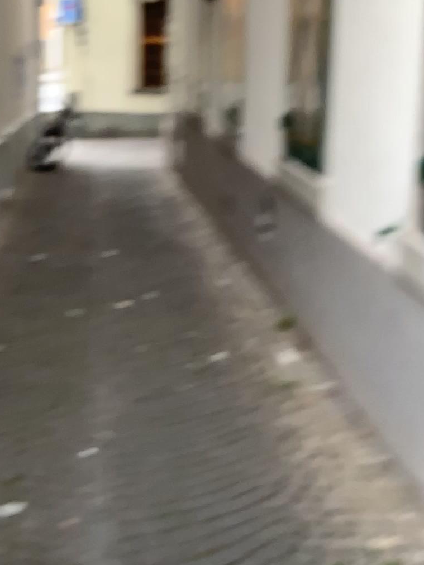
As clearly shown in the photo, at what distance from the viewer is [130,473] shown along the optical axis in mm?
3326

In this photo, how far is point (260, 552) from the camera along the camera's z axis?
2.80 m

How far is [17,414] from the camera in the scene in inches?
150

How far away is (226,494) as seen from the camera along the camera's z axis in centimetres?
318

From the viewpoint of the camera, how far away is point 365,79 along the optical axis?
369 cm

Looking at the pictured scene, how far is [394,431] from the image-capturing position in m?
3.31

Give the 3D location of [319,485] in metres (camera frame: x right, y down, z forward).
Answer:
(0.38, 0.72, 3.25)

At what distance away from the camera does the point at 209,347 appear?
15.7 ft

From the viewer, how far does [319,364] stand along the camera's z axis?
4.53 meters

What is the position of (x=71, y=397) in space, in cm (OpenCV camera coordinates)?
(-63, 52, 405)

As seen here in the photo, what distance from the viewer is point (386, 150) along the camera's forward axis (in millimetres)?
3362

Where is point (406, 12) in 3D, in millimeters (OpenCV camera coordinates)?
(661, -918, 3118)
